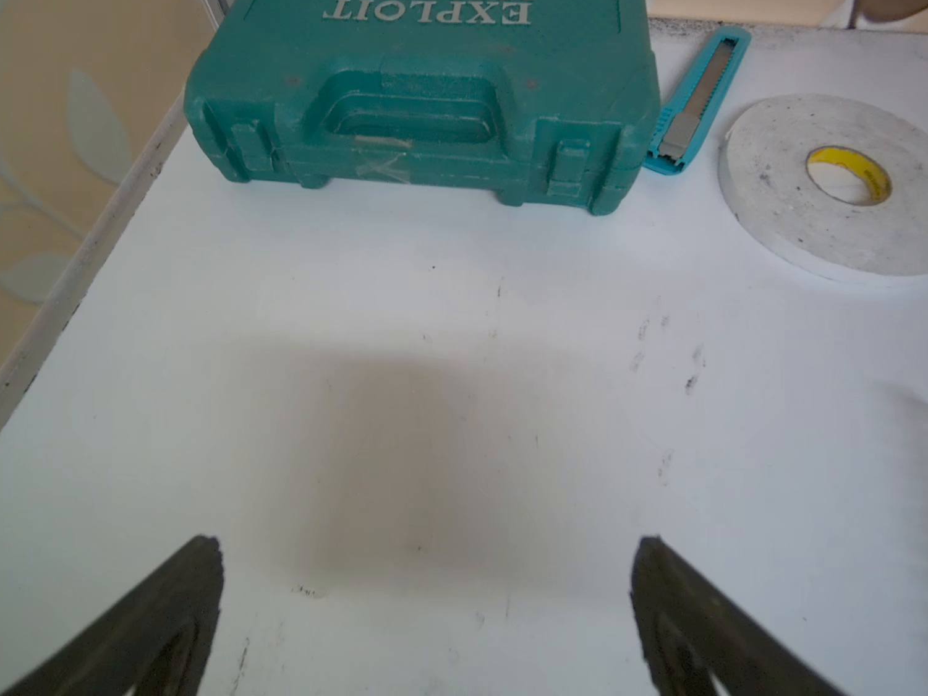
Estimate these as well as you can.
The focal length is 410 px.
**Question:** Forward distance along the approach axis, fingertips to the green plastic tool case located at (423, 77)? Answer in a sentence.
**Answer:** The forward offset of the green plastic tool case located at (423, 77) from the gripper's fingertips along the gripper's axis is 18.7 centimetres.

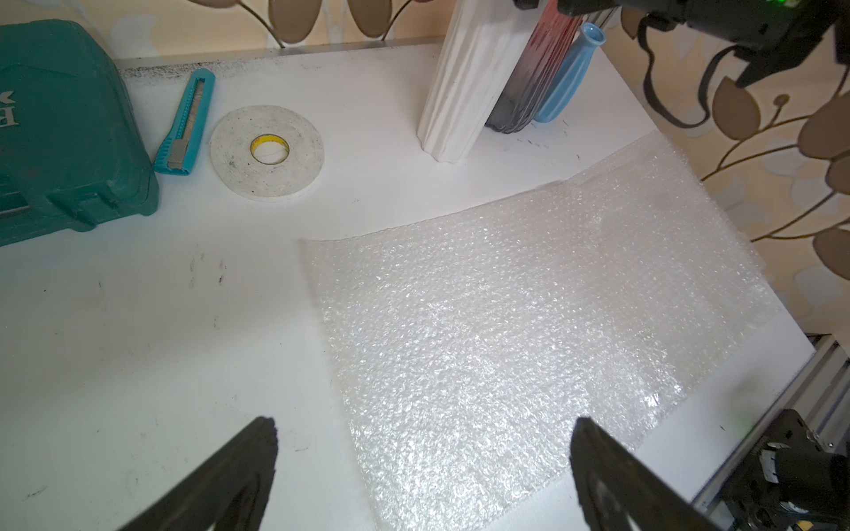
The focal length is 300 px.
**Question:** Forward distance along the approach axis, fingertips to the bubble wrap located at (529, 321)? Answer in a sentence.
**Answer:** The forward offset of the bubble wrap located at (529, 321) from the gripper's fingertips along the gripper's axis is 23.4 centimetres.

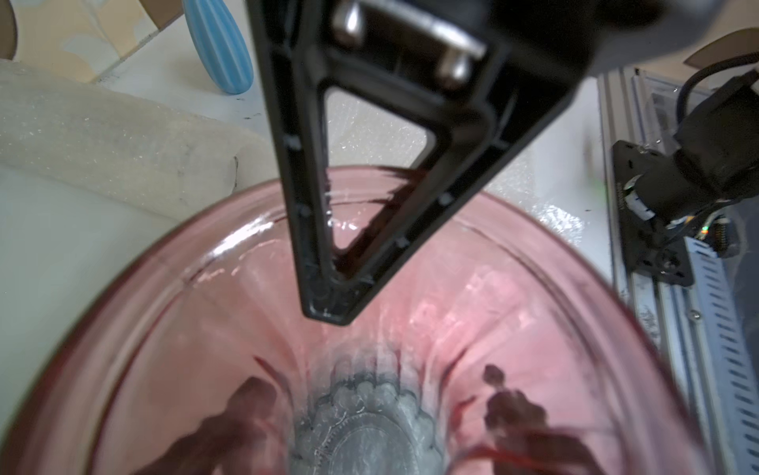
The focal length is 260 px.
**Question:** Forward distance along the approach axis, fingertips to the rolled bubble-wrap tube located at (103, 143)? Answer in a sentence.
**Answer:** The forward offset of the rolled bubble-wrap tube located at (103, 143) from the gripper's fingertips along the gripper's axis is 17.7 centimetres.

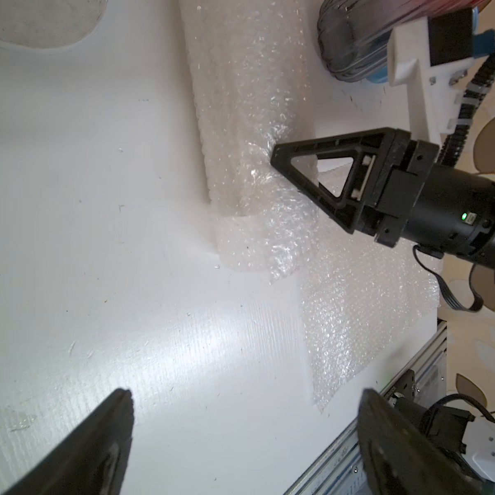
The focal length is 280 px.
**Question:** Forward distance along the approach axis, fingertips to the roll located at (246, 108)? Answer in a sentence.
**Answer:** The forward offset of the roll located at (246, 108) from the gripper's fingertips along the gripper's axis is 18.0 centimetres.

